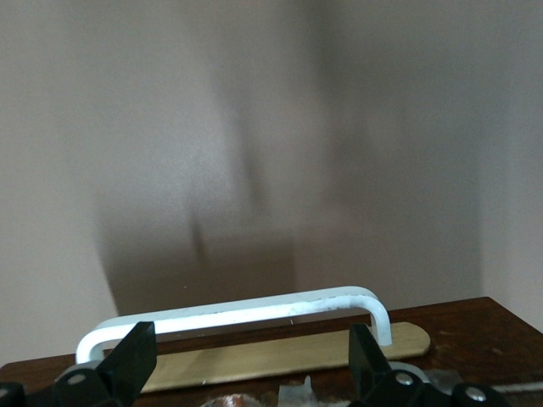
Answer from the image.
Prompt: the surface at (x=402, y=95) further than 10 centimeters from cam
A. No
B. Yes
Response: B.

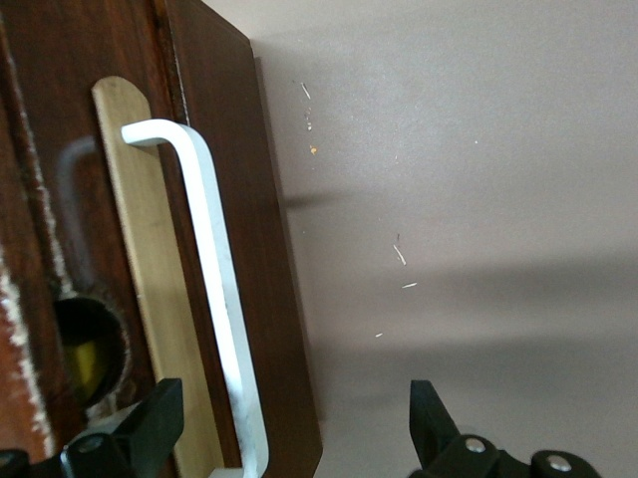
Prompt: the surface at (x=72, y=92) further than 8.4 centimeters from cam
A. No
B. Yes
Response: B.

